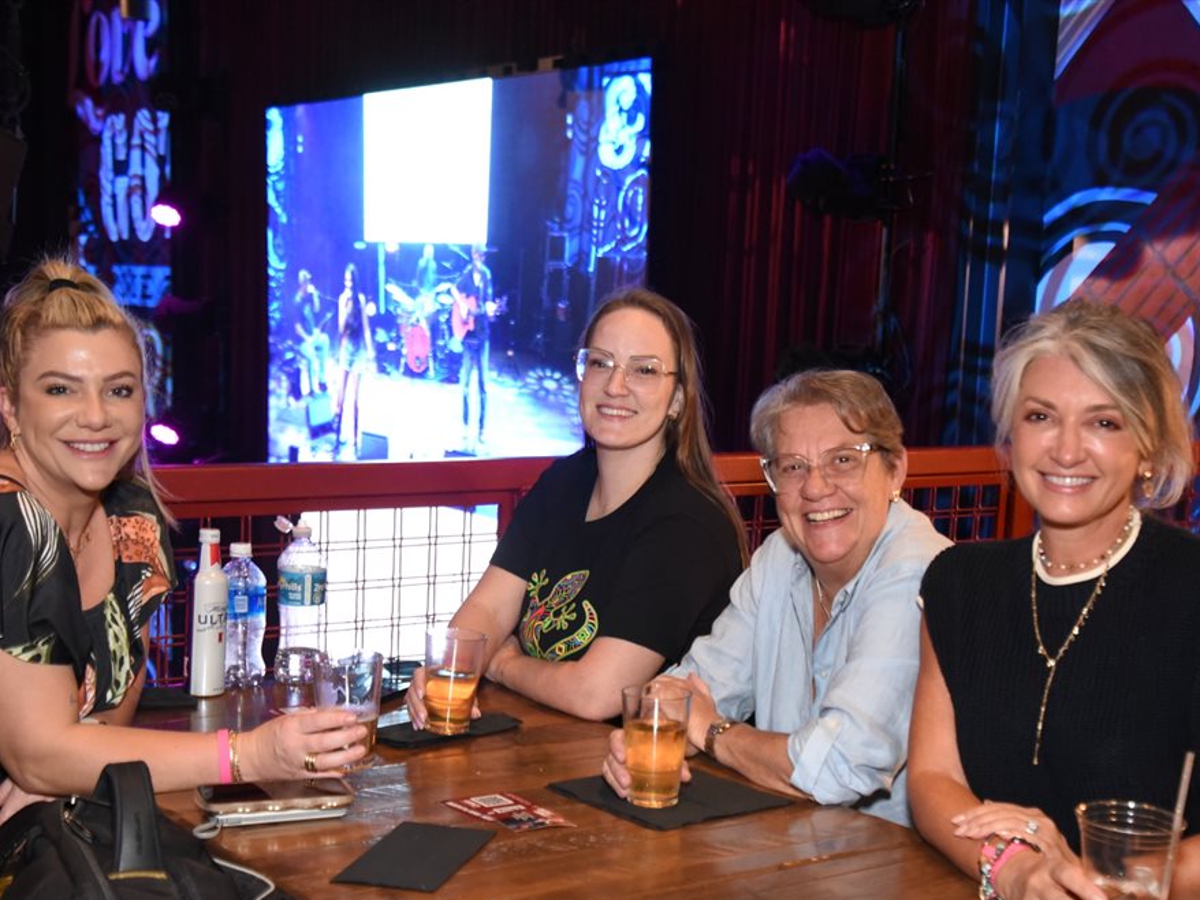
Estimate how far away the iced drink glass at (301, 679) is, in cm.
222.1
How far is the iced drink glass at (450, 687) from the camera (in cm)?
244.9
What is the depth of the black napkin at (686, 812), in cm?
216.2
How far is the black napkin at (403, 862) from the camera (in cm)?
187.4
